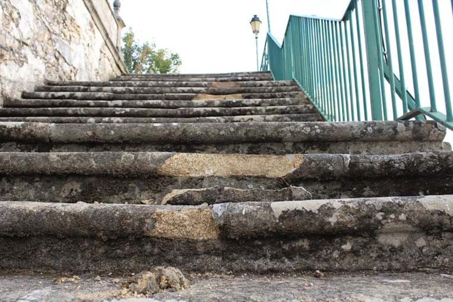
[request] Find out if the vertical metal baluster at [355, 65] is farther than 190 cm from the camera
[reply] yes
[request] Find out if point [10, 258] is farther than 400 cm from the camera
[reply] no
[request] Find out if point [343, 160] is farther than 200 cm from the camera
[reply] yes
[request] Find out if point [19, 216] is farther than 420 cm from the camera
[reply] no
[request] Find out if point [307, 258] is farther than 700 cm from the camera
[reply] no
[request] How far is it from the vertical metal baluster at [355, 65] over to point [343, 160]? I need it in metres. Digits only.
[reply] 1.44
